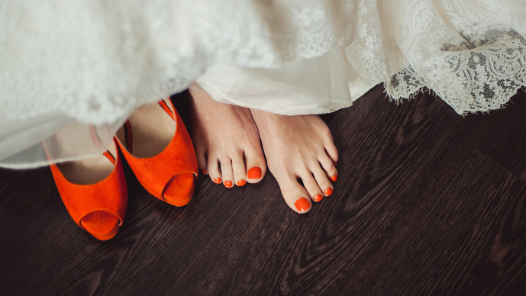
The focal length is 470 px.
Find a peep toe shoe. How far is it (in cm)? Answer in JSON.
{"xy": [160, 152], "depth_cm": 58.3}
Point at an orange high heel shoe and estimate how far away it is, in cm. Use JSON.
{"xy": [93, 192], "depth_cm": 56.6}
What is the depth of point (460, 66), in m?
0.64
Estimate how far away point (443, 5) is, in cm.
64.7
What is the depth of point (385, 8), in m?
0.63
